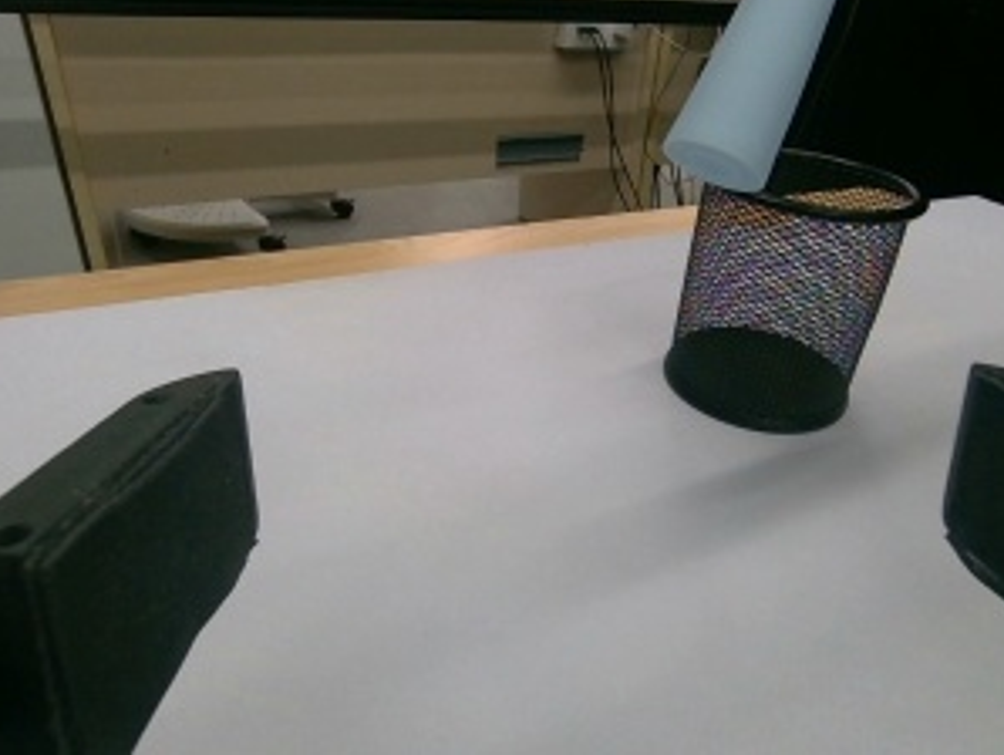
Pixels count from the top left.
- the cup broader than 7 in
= No.
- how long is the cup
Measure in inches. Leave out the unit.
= 4.8
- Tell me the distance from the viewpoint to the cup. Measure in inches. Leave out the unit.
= 10.4
